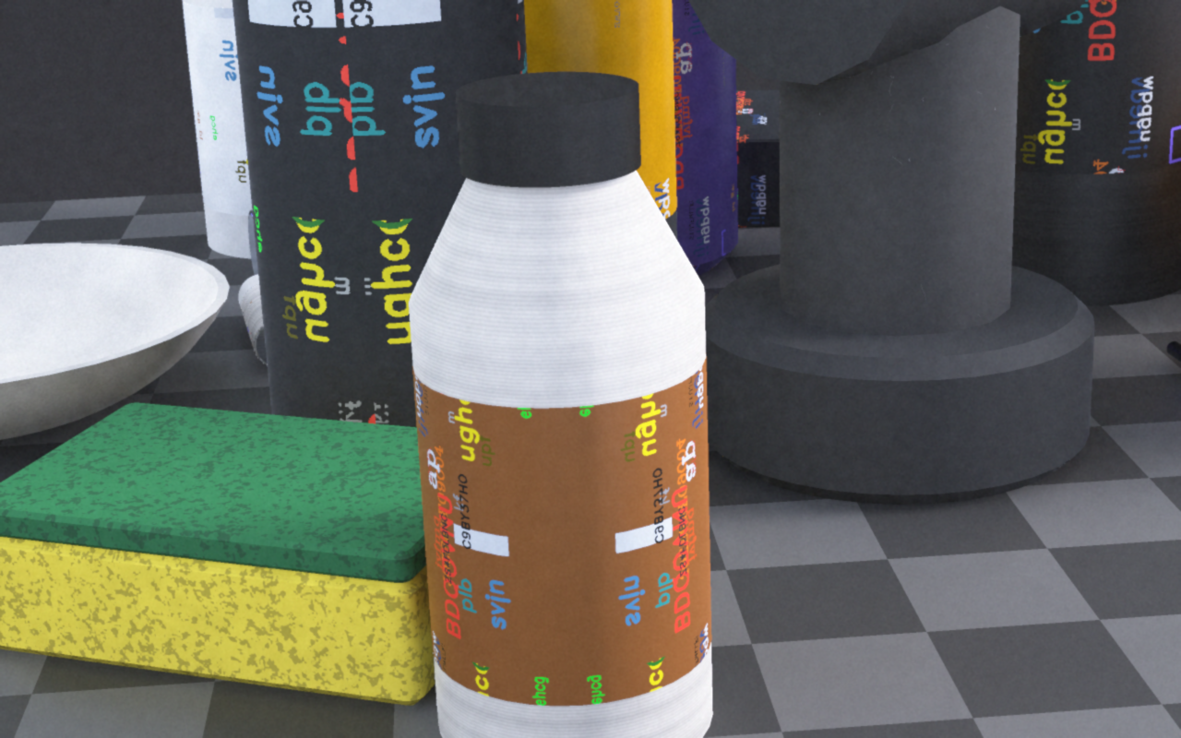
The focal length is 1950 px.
Euclidean distance pixel (252,435) to the bottle near (563,428) = 118 millimetres.
camera-to-pixel (604,159) distance = 310 millimetres.
camera range to the sponge near (225,552) = 360 millimetres.
estimated depth of pixel (708,125) = 601 millimetres.
the bottle near (563,428) distance to camera = 311 millimetres.
